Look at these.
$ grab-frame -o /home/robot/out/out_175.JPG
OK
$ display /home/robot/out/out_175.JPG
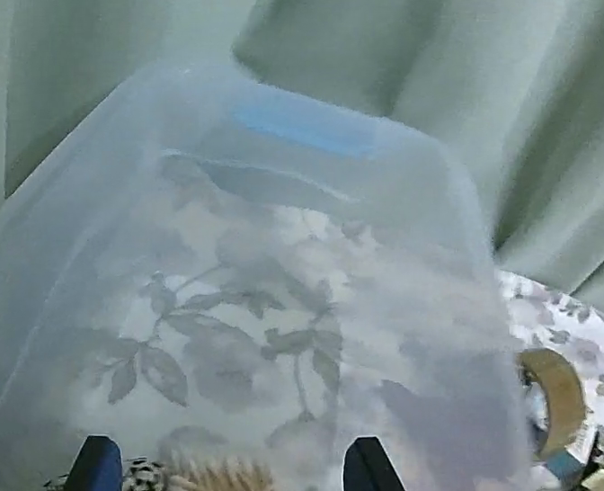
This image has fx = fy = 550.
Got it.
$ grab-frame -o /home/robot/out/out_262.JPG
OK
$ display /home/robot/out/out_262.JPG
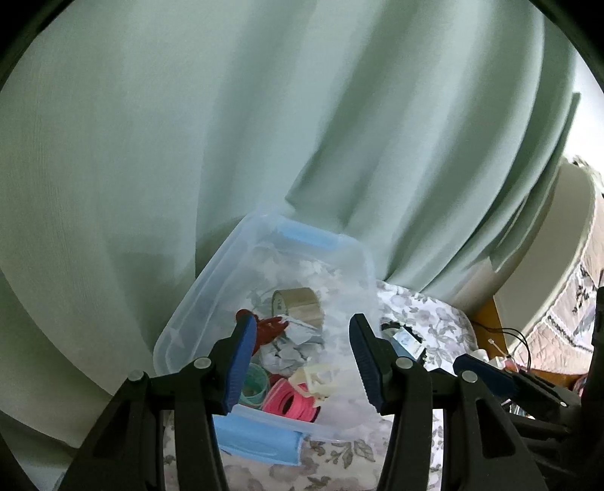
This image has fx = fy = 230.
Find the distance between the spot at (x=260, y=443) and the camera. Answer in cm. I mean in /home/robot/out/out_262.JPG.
15.1
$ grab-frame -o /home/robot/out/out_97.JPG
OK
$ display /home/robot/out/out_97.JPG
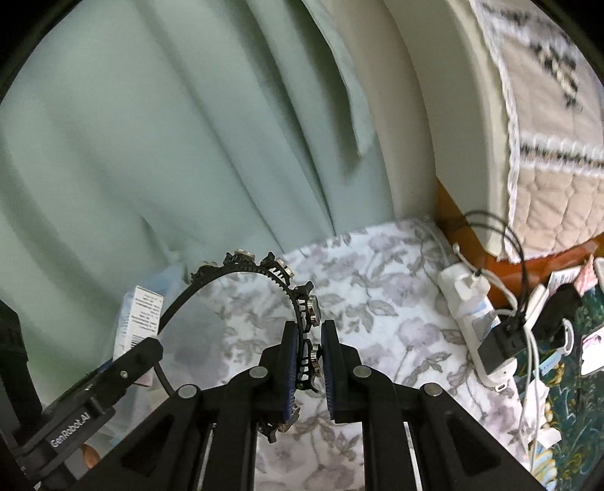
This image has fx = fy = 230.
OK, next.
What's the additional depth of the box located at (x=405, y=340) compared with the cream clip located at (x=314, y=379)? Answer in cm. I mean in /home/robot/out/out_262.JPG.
17.4
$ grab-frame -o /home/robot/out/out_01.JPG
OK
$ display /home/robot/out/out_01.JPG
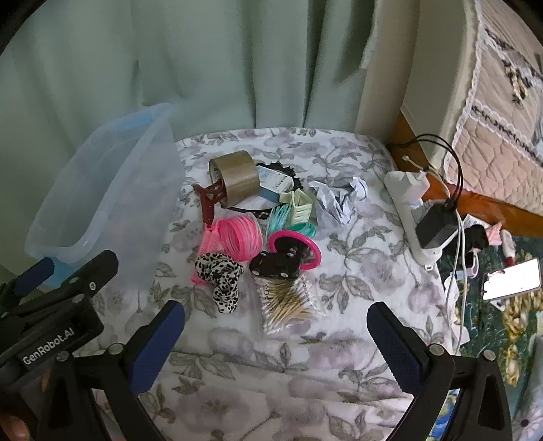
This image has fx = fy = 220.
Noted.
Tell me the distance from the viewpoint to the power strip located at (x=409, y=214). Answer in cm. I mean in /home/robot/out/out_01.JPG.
31.0
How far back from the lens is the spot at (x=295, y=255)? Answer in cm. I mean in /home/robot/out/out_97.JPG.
48.0
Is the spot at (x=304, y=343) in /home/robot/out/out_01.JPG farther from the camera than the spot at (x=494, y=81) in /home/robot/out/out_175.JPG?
nope
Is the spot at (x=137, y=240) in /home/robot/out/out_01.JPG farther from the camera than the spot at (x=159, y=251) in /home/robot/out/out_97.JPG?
nope
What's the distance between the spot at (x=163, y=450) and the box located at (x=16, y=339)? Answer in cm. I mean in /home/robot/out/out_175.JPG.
13.6
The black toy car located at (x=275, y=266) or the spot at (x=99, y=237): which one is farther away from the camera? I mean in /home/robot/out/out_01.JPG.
black toy car located at (x=275, y=266)
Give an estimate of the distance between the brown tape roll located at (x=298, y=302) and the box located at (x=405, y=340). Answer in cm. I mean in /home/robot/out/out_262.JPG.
23.6
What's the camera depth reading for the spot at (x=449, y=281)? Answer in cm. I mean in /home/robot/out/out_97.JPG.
27.9
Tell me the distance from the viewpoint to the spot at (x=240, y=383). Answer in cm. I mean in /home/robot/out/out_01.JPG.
18.8
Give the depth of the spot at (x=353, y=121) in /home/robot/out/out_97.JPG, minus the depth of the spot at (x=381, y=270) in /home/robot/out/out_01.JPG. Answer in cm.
-5.4
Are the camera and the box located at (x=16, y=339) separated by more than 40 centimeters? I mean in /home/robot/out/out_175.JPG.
nope
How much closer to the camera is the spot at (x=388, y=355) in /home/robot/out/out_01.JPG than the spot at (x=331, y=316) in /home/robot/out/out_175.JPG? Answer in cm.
35.7
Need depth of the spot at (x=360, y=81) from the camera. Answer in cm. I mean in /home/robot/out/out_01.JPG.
37.1
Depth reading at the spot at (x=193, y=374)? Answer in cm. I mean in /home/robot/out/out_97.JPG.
37.9
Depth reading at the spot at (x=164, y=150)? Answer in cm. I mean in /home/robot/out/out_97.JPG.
29.4
